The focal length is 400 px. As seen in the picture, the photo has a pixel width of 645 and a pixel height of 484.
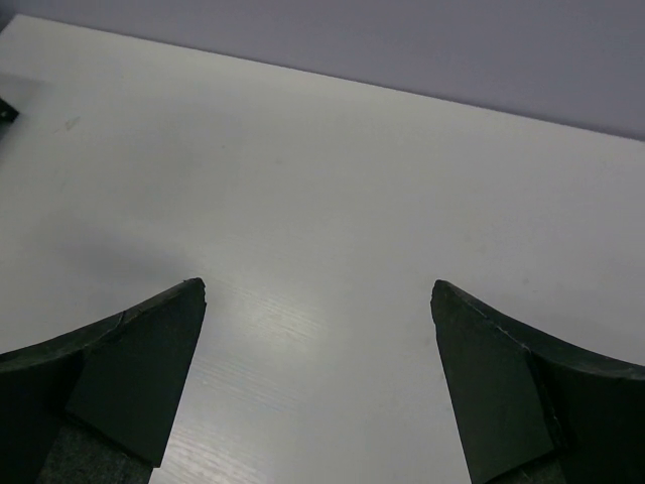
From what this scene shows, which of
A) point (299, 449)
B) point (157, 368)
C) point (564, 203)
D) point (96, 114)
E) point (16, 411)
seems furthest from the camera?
point (96, 114)

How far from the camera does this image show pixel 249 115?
52.9cm

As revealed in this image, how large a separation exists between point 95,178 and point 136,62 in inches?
7.99

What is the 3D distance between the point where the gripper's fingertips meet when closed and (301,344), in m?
0.277

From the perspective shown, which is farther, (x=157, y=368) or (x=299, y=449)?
(x=299, y=449)

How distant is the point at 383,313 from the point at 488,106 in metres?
0.289

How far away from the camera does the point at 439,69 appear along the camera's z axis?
463mm

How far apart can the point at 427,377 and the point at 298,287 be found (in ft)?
0.527

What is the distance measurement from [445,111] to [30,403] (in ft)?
1.658

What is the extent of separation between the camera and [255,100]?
0.538 m

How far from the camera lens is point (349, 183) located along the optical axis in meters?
0.472

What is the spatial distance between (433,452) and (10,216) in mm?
589

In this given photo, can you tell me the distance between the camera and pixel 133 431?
9.8cm

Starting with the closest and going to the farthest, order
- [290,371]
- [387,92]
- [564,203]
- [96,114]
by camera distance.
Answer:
1. [290,371]
2. [564,203]
3. [387,92]
4. [96,114]

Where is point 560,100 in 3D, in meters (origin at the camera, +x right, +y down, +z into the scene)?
(0.258, -0.156, 0.438)

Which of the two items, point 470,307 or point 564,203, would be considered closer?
point 470,307

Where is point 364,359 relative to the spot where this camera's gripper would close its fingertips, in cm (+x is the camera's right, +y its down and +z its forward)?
(4.0, 10.2, 24.8)

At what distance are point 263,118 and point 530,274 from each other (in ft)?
1.227

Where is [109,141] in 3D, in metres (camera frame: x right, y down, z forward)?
(-0.306, -0.136, 0.544)

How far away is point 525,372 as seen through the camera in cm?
7.7

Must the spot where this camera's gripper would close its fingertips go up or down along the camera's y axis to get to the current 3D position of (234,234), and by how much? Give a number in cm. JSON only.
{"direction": "up", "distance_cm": 2.5}

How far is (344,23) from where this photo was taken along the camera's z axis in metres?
0.454

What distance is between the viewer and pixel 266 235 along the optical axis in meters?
0.461

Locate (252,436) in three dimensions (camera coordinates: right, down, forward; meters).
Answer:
(-0.076, 0.192, 0.384)

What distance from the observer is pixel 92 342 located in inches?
3.41

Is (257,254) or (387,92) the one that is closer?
(257,254)

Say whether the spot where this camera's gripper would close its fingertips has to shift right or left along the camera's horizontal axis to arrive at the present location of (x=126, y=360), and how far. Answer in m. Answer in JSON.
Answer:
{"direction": "left", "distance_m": 0.044}
